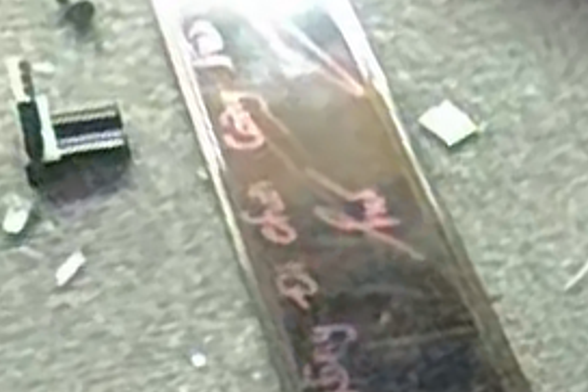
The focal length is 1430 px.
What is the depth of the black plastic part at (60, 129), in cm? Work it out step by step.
Edge pixels: (14, 58), (39, 185)
Real size ≈ 4.4 cm
Size in pixels = √((39 − 14)² + (185 − 58)²) = 129 px
Depth = focal length × real size ÷ size in pixels = 1430 × 4.4 ÷ 129 = 48.8 cm
